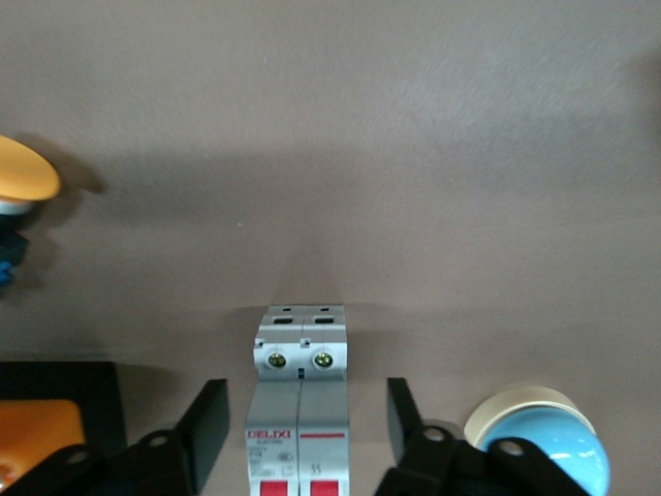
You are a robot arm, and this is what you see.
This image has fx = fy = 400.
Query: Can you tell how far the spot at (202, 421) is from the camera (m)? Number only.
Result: 0.126
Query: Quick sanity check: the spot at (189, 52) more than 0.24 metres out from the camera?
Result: No
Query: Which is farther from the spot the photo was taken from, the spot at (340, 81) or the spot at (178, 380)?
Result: spot at (178, 380)
